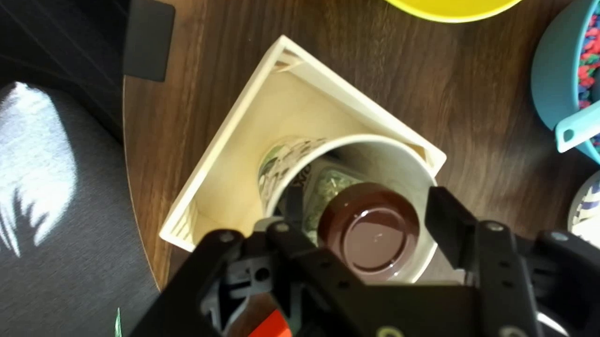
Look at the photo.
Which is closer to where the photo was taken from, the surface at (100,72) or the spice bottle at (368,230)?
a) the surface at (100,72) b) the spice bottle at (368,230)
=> b
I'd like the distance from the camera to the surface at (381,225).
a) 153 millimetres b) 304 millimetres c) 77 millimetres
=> a
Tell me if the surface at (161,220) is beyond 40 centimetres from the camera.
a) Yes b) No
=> b
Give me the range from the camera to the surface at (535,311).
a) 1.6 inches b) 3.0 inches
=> b
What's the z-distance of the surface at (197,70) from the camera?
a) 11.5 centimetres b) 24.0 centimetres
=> b
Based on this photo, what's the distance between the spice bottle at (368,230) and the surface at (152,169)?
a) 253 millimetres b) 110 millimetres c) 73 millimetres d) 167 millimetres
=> d
